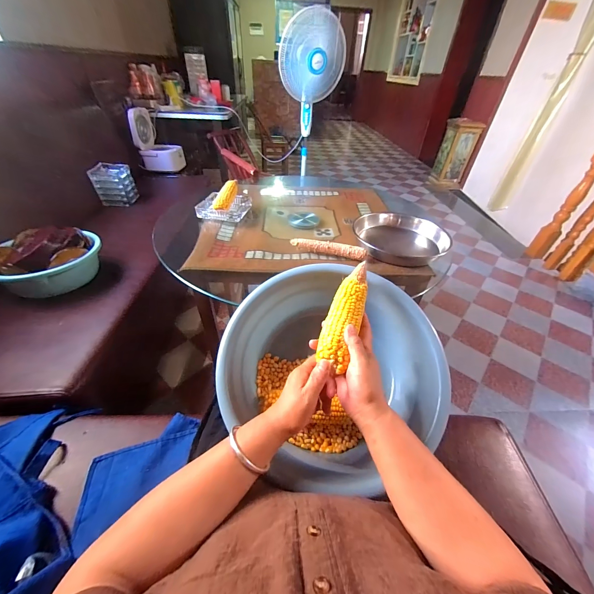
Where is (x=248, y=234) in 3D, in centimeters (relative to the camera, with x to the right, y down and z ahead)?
(-15.2, -19.7, 82.8)

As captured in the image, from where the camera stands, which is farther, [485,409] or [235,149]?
[235,149]

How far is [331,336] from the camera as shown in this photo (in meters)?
0.371

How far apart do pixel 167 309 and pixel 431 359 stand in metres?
1.043

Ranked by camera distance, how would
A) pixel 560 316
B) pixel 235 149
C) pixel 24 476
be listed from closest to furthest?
1. pixel 24 476
2. pixel 560 316
3. pixel 235 149

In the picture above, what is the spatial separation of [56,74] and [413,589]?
2130 mm

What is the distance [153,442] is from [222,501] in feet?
1.134

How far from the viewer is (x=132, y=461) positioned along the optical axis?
20.67 inches

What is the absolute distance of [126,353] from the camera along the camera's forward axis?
85.3 cm

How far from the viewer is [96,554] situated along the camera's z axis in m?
0.248

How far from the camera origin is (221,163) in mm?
2222

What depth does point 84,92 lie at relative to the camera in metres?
1.451

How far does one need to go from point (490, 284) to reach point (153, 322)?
1940 mm

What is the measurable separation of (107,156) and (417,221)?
6.257 ft

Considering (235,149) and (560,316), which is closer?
(560,316)

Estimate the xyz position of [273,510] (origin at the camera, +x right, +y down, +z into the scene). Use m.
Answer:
(-0.025, 0.231, 0.286)

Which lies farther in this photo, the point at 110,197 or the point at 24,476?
the point at 110,197

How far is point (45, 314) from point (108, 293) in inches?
7.02

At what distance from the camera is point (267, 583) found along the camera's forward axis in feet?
0.646

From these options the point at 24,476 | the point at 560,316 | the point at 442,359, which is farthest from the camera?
the point at 560,316

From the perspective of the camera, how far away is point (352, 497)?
319mm

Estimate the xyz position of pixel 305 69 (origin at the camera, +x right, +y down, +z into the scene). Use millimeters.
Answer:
(56, -1535, 1784)

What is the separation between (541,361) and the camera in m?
1.226
